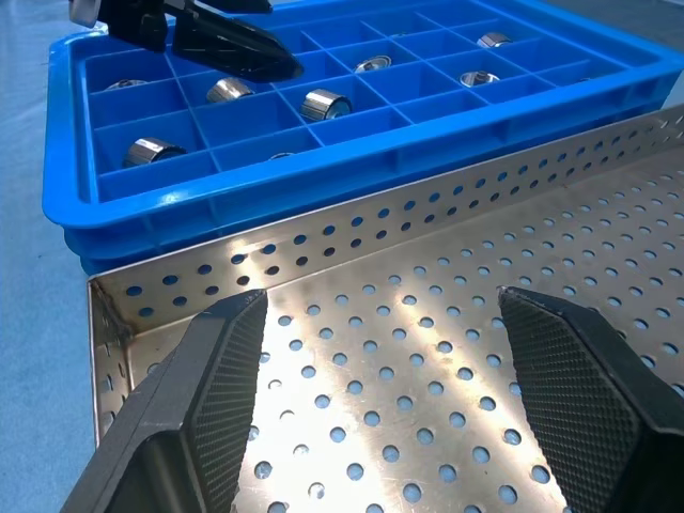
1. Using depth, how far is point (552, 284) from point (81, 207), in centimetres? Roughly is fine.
roughly 23 cm
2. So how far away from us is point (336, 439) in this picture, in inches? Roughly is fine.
roughly 7 in
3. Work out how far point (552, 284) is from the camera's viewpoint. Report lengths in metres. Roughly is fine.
roughly 0.23 m
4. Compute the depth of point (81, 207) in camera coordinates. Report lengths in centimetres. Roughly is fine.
roughly 17 cm
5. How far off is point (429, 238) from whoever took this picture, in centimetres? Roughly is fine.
roughly 25 cm
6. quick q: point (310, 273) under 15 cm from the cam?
nope
